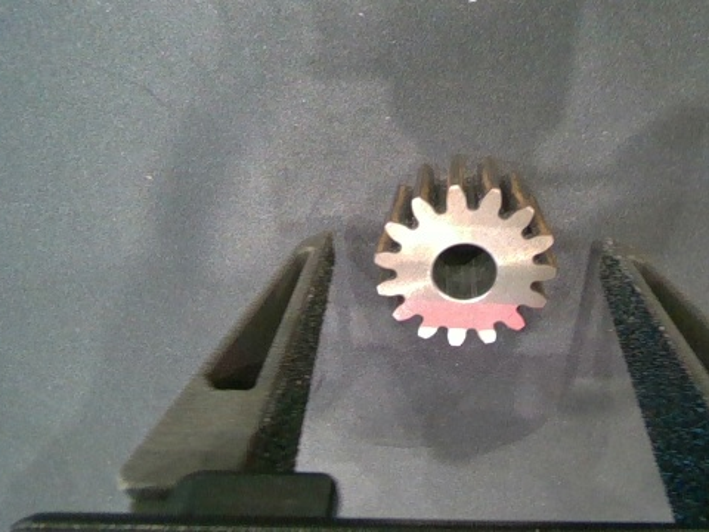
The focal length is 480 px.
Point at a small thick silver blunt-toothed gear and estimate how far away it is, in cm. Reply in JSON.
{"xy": [464, 256], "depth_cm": 12.3}
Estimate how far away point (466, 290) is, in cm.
11.6
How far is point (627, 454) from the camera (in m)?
0.17
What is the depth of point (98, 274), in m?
0.14
